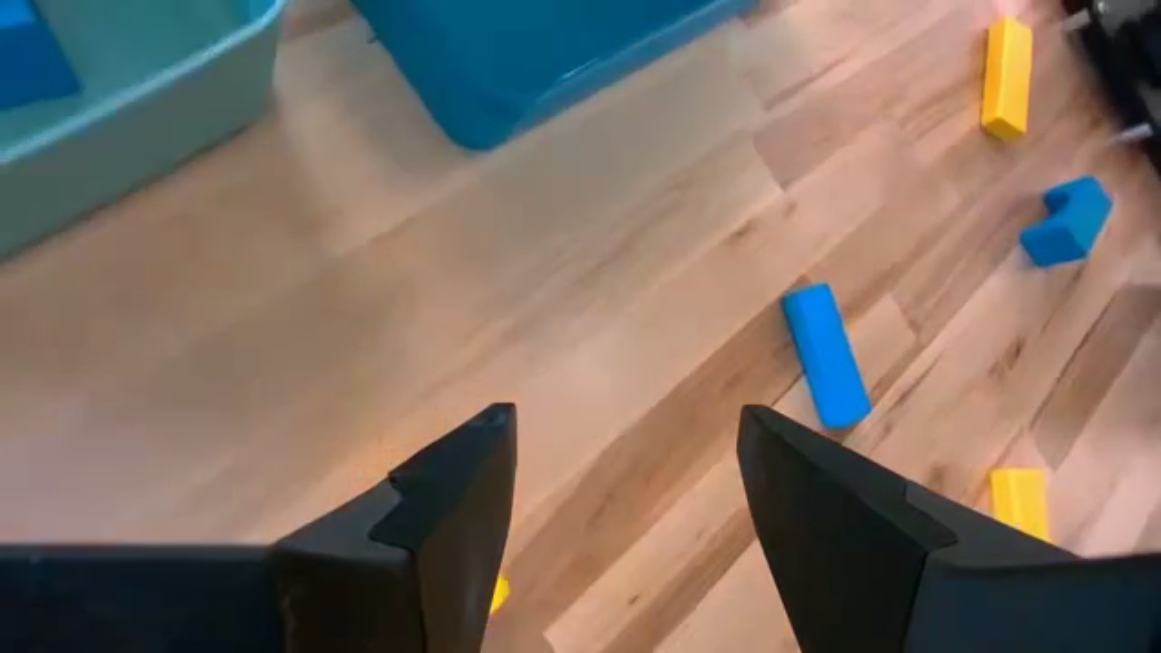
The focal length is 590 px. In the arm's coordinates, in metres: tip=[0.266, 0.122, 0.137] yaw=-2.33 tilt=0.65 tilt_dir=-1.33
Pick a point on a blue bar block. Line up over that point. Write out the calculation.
Blue bar block: pixel (39, 78)
Where the gripper would land: (472, 441)
Error right in the image: about -0.157 m
Error up in the image: about 0.123 m
Image right, in the arm's axes = (cos(yaw), sin(yaw)) = (cos(-2.33), sin(-2.33)) = (-0.688, -0.725)
Image up, in the arm's axes = (-sin(yaw), cos(yaw)) = (0.725, -0.688)
Move = error right * image right + error up * image up = -0.157 * (-0.688, -0.725) + 0.123 * (0.725, -0.688) = (0.197, 0.029) m
New position = tip + move = (0.266, 0.122) + (0.197, 0.029) = (0.463, 0.151) m
Distance to move = sqrt(0.197^2 + 0.029^2) = 0.199 m
Lined up before moving (within 0.02 m)? 0.199 >= 0.02, so no
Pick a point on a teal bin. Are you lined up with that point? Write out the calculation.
Teal bin: pixel (187, 97)
Where the gripper would land: (472, 441)
Error right in the image: about -0.101 m
Error up in the image: about 0.099 m
Image right, in the arm's axes = (cos(yaw), sin(yaw)) = (cos(-2.33), sin(-2.33)) = (-0.688, -0.725)
Image up, in the arm's axes = (-sin(yaw), cos(yaw)) = (0.725, -0.688)
Move = error right * image right + error up * image up = -0.101 * (-0.688, -0.725) + 0.099 * (0.725, -0.688) = (0.141, 0.005) m
New position = tip + move = (0.266, 0.122) + (0.141, 0.005) = (0.407, 0.127) m
Distance to move = sqrt(0.141^2 + 0.005^2) = 0.141 m
Lined up (within 0.02 m)? 0.141 >= 0.02, so no
